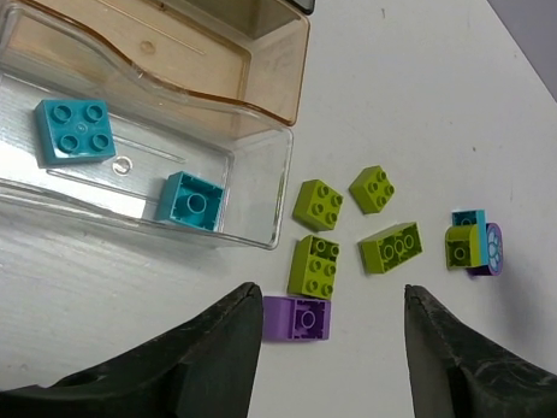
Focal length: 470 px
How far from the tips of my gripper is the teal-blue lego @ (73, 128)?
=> 19.6 cm.
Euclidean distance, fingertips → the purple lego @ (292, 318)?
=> 21.2 cm.
